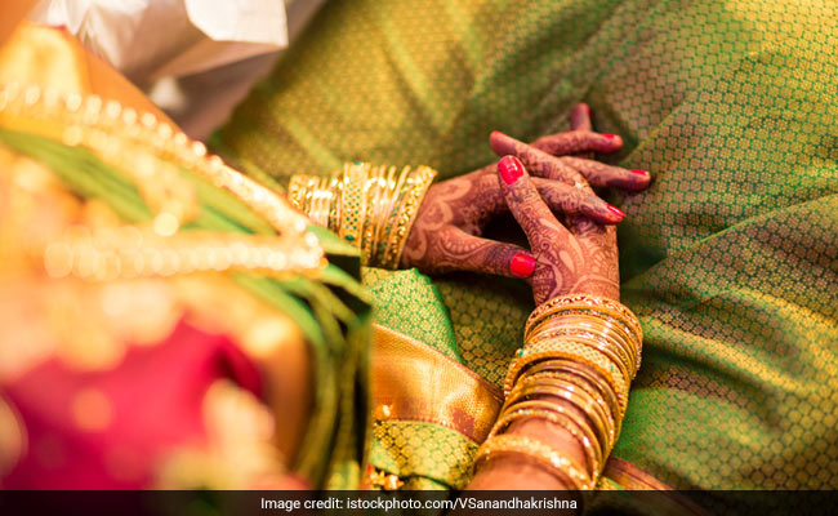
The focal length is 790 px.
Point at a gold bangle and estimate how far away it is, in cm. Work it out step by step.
Pixel: (583, 359)
Edges: (512, 361), (624, 378)
Span in the image = √((624 − 512)² + (378 − 361)²) = 113 px
Physical span ≈ 6.4 cm
Distance = focal length × physical span / span in the image = 790 × 6.4 / 113 = 44.7 cm
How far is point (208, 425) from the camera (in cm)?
33.5
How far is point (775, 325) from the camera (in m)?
0.462
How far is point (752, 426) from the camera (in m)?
0.444
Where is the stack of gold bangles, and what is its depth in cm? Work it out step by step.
Pixel: (573, 377)
Edges: (539, 462), (604, 299)
Span in the image = √((604 − 539)² + (462 − 299)²) = 175 px
Physical span ≈ 9.9 cm
Distance = focal length × physical span / span in the image = 790 × 9.9 / 175 = 44.7 cm
